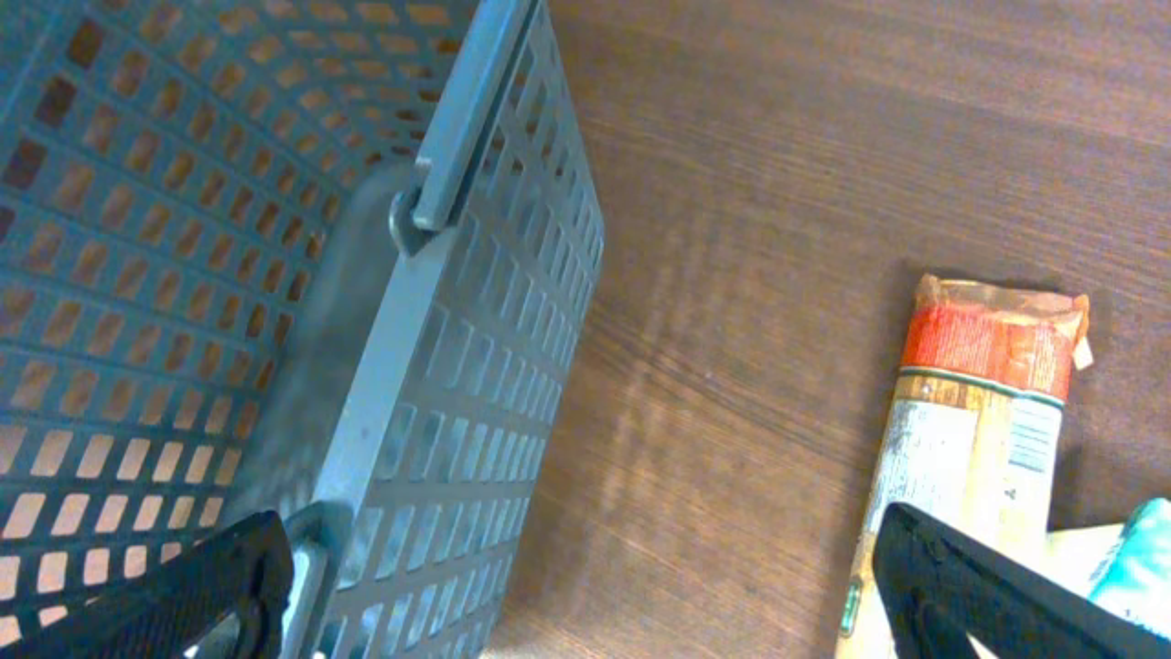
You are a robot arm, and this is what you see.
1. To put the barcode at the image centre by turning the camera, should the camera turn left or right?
Right
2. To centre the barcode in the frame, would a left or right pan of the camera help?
Right
